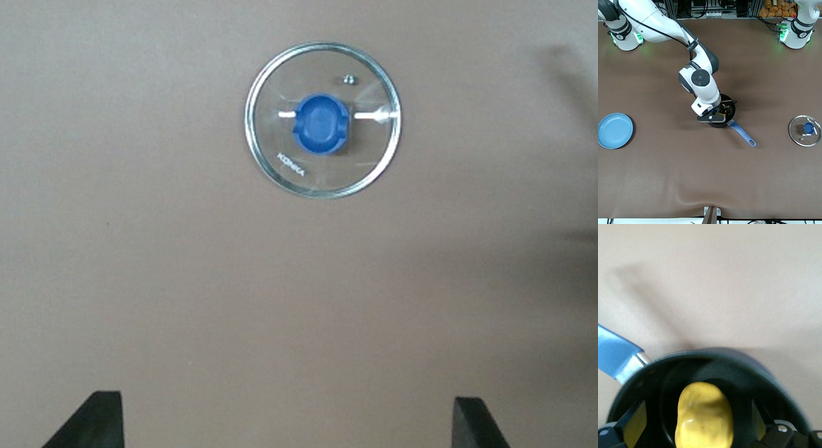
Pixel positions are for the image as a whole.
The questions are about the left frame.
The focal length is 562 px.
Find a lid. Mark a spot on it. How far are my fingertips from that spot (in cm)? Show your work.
Where the fingertips would meet: pixel (288, 428), depth ~ 16.4 cm
Lid: pixel (322, 123), depth ~ 56.5 cm
Forward = object depth - fingertip depth = 56.5 - 16.4 = 40.1 cm
Right of the fingertips ~ 0.9 cm
Down from the fingertips ~ -15.7 cm
Total distance = sqrt(forward**2 + right**2 + down**2) = sqrt(40.1**2 + 0.9**2 + (-15.7)**2) = 43.1 cm
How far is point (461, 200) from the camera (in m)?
0.64
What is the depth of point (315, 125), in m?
0.57
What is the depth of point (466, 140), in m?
0.62
